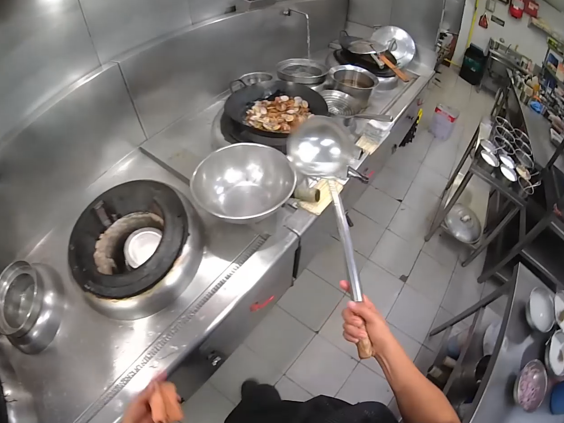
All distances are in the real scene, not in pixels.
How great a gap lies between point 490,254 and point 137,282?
2.340 meters

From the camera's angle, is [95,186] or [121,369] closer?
[121,369]

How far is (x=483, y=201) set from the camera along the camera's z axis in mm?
1960

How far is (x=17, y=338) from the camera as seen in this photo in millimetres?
626

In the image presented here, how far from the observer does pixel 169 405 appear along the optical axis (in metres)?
0.448

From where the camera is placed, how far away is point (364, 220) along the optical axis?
75.02 inches

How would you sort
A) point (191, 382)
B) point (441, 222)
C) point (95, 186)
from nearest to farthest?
point (191, 382)
point (95, 186)
point (441, 222)

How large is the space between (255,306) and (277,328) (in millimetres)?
511

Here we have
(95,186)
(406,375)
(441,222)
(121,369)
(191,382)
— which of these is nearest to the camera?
(406,375)

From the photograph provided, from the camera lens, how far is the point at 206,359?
0.868 meters

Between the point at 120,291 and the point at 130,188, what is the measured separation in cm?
44.0

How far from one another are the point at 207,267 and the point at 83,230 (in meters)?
0.500

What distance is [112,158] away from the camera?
1.207 meters

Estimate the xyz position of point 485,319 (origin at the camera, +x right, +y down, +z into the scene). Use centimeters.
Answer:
(98.8, 48.7, 98.5)

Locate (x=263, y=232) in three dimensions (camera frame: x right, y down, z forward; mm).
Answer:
(-66, 75, 1008)

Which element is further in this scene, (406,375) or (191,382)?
(191,382)

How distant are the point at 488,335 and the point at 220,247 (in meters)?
1.260

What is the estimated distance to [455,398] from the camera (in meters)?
0.780

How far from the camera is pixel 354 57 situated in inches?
71.10

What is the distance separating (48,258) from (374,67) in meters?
2.304

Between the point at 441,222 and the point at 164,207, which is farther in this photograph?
the point at 441,222

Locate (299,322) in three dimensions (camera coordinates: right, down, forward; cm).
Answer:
(10.8, 62.3, 148.2)

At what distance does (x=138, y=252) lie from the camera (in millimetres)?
902
